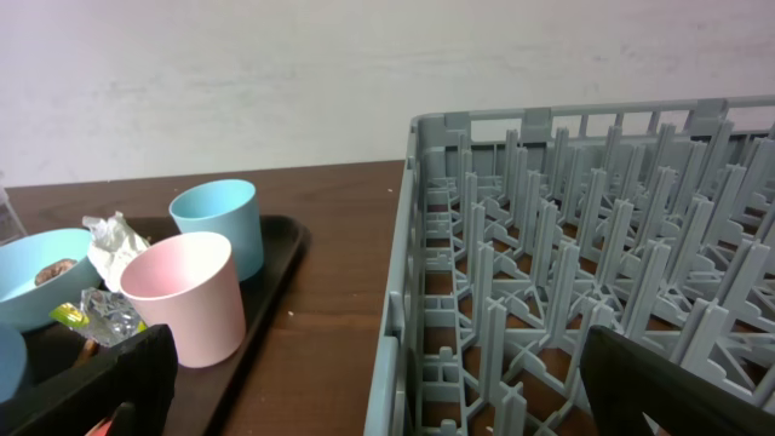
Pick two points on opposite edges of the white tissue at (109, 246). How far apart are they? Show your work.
Actual size ≈ 5.2 cm
Edges: (92, 262), (130, 229)
Apparent size = √((130 − 92)² + (262 − 229)²) = 50 px
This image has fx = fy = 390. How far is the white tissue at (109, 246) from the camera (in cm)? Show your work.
Distance = focal length × actual size ÷ apparent size = 390 × 5.2 ÷ 50 = 40.6 cm
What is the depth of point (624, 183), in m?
0.428
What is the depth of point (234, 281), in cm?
29.2
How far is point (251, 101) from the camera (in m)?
0.583
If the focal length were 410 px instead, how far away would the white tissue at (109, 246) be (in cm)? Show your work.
Distance = focal length × actual size ÷ apparent size = 410 × 5.2 ÷ 50 = 42.6 cm
